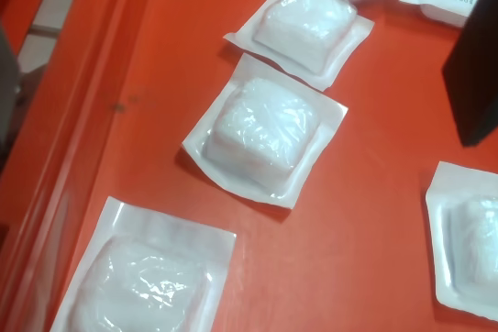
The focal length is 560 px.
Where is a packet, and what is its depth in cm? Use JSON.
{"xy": [258, 139], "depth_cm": 29.3}
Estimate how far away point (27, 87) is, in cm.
28.9
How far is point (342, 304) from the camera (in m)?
0.28
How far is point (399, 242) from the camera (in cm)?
30.3
